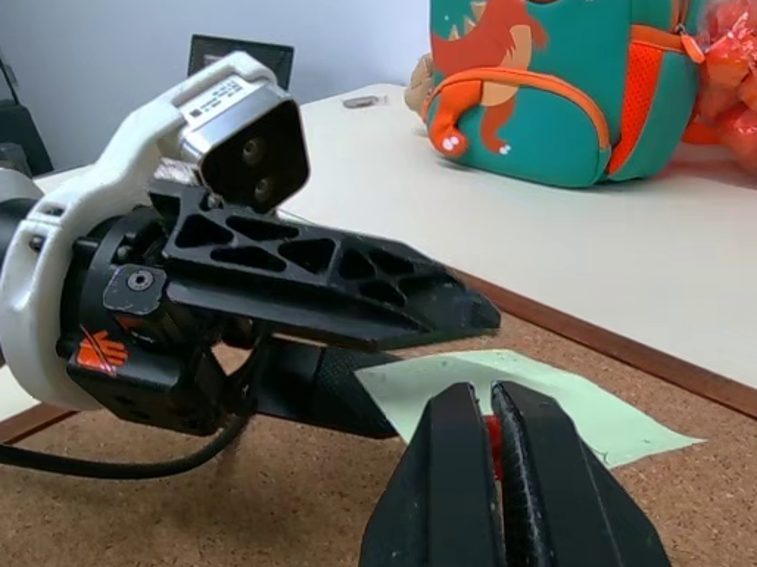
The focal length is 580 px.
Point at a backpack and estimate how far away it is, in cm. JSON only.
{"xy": [561, 90], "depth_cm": 43.9}
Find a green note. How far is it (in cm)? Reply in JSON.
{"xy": [405, 401], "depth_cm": 13.9}
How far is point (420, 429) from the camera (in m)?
0.079
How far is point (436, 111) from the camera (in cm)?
52.2
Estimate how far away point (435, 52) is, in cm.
52.2
